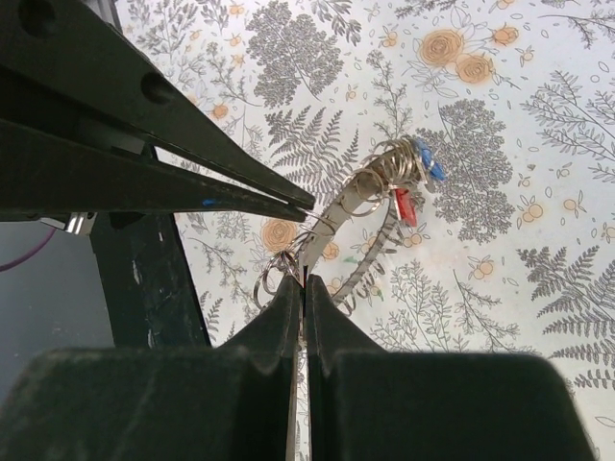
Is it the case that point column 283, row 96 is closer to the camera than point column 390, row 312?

no

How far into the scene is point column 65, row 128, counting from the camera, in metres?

0.095

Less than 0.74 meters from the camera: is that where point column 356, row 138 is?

yes

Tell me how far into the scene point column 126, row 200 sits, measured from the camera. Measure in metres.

0.110

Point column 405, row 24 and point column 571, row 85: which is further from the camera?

point column 405, row 24

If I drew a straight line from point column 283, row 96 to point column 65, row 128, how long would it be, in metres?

0.346

